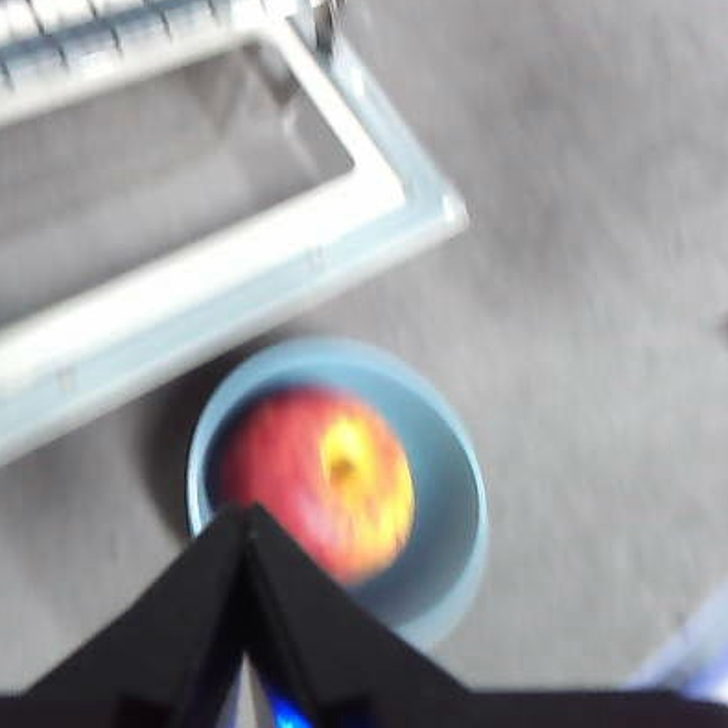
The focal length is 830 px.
From the fingertips, the distance to the apple at 312,454 comes to 18.6 centimeters.
Laterally, the bowl at 426,587 lies away from the gripper tips by 7.0 centimeters right.
Ignoring sideways offset, the bowl at 426,587 is ahead of the fingertips along the gripper's pointing direction by 16.7 centimeters.
